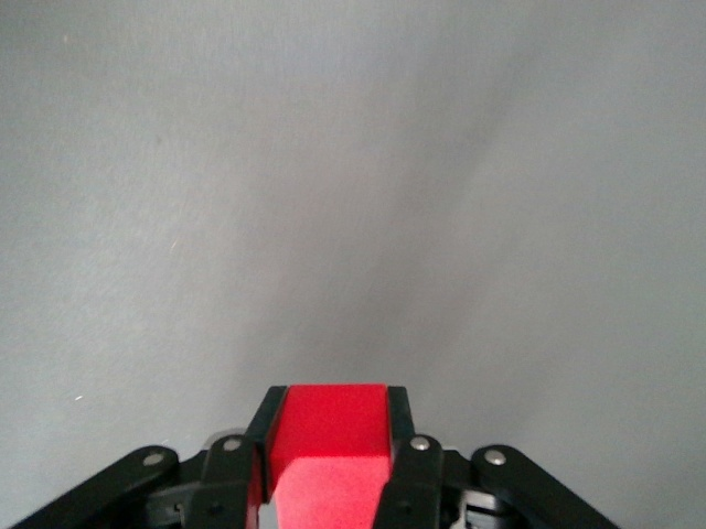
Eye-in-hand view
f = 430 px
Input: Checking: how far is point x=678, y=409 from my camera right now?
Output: 0.399 meters
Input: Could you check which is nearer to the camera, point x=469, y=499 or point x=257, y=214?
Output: point x=469, y=499
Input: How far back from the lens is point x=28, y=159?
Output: 0.237 meters
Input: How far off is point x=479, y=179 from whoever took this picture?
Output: 0.280 meters
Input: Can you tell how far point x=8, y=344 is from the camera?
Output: 0.278 meters
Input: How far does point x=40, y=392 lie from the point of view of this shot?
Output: 0.295 meters
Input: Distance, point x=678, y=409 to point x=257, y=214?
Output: 0.424 meters
